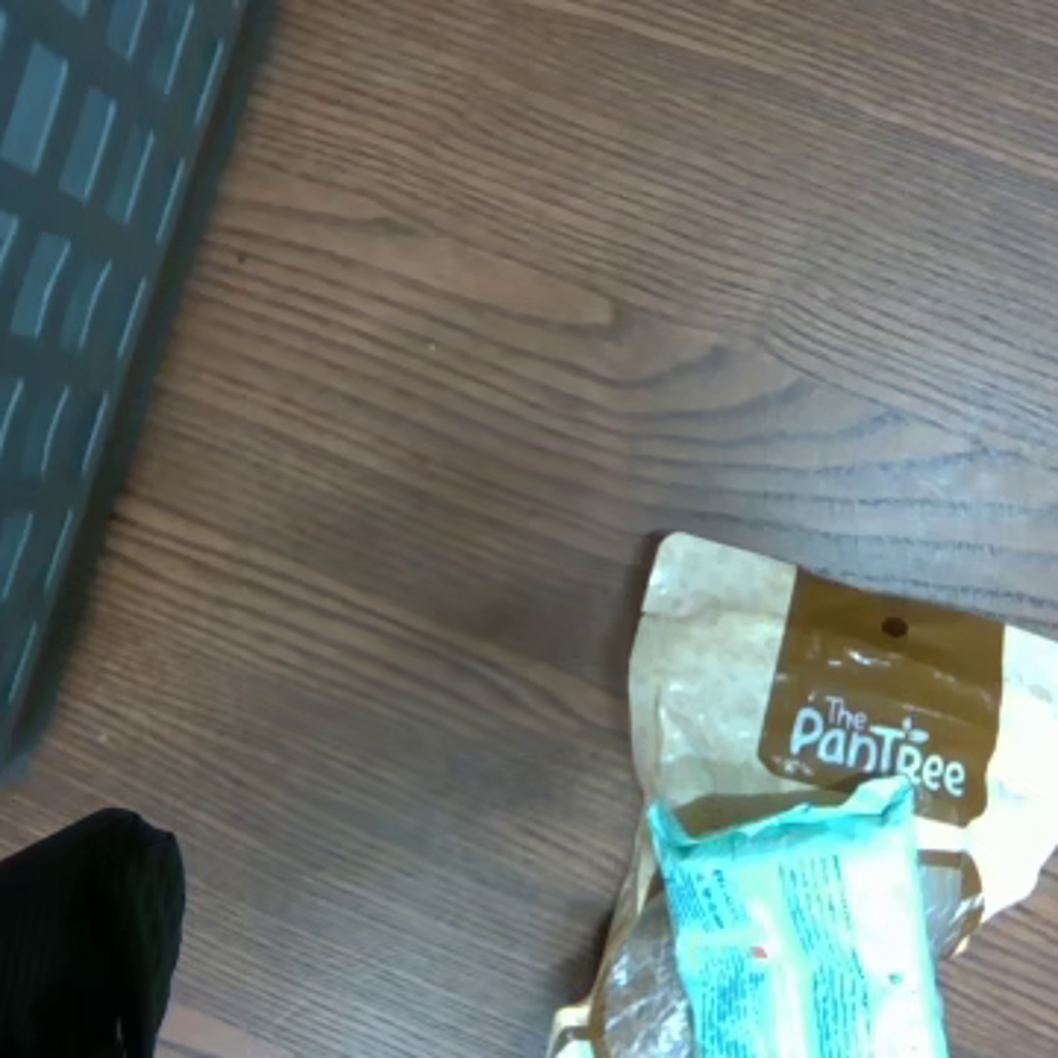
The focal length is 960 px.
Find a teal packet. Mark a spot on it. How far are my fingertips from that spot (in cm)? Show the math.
Where the fingertips would meet: pixel (617, 868), depth: about 9.5 cm
Teal packet: pixel (794, 897), depth: about 26.6 cm
Forward = object depth - fingertip depth = 26.6 - 9.5 = 17.1 cm
Right of the fingertips: about 4.8 cm
Down from the fingertips: about 6.9 cm
Distance = sqrt(forward^2 + right^2 + down^2) = sqrt(17.1^2 + 4.8^2 + 6.9^2) = 19.1 cm
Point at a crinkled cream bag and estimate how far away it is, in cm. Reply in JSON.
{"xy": [815, 686], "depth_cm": 28.3}
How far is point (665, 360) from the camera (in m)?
0.319
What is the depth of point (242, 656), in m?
0.328
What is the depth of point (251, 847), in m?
0.330
